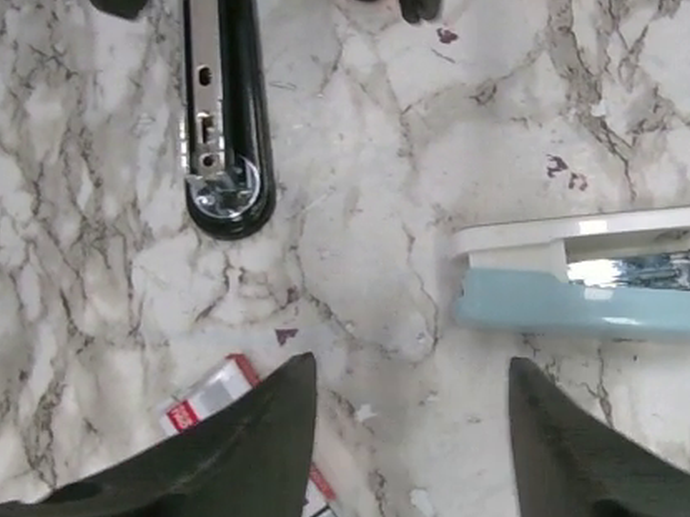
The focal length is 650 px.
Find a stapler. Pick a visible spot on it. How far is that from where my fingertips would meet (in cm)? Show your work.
Where the fingertips would meet: pixel (411, 373), depth ~ 14.9 cm
Stapler: pixel (607, 275), depth ~ 25.9 cm
Ahead = object depth - fingertip depth = 25.9 - 14.9 = 11.0 cm
Right of the fingertips ~ 7.3 cm
Down from the fingertips ~ -2.5 cm
Distance = sqrt(ahead**2 + right**2 + down**2) = sqrt(11.0**2 + 7.3**2 + (-2.5)**2) = 13.4 cm
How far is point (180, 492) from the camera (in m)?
0.07
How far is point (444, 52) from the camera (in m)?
0.29
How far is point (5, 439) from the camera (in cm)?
26.0
